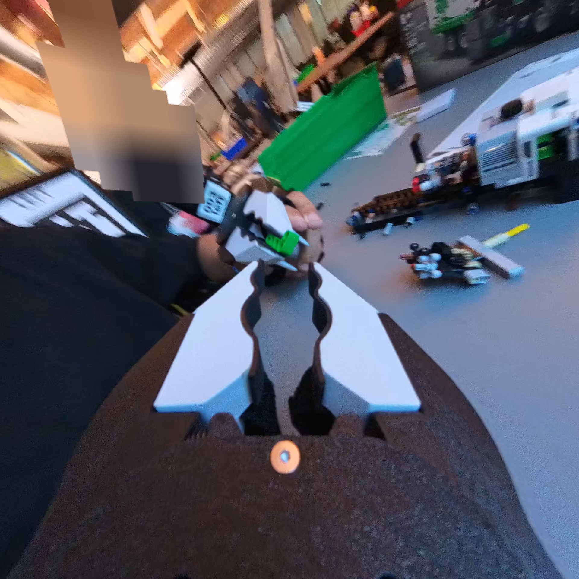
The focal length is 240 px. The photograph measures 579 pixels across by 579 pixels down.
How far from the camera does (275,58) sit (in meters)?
1.04

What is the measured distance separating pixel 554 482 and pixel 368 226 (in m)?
0.26

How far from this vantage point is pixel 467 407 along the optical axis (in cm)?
6.2

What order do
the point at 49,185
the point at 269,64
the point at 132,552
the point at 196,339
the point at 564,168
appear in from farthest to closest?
the point at 269,64, the point at 49,185, the point at 564,168, the point at 196,339, the point at 132,552

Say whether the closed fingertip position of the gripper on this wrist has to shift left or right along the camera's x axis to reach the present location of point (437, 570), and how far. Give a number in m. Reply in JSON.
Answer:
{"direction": "right", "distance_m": 0.023}

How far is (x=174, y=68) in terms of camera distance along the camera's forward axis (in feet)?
16.01

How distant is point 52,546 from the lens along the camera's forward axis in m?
0.04

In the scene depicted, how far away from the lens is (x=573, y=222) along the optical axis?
0.562 ft

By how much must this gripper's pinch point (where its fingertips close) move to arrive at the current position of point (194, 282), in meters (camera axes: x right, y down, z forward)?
(-0.182, 0.002, 0.317)

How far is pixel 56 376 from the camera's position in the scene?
0.23m

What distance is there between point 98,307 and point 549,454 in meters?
0.41

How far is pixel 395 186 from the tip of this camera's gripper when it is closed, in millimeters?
275

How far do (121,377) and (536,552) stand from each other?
0.33 metres

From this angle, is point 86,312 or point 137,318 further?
point 137,318

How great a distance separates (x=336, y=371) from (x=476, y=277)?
162mm

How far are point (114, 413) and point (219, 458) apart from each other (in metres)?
0.03

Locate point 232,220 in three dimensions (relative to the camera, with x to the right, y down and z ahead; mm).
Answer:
(-58, -71, 249)

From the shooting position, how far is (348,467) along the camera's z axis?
48 mm

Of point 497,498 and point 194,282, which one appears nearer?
point 497,498

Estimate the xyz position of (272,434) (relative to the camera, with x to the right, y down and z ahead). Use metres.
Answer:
(-0.015, 0.125, 0.210)

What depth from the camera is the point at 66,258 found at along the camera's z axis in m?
0.31

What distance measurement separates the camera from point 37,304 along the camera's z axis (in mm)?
258

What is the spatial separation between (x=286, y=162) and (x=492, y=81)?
354mm

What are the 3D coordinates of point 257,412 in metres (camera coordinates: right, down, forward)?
(-0.029, 0.115, 0.226)

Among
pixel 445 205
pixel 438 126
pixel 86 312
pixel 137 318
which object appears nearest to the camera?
pixel 445 205

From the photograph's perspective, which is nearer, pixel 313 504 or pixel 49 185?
pixel 313 504

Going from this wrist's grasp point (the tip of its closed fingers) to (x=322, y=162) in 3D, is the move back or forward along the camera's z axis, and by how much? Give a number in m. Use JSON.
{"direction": "forward", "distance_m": 0.403}
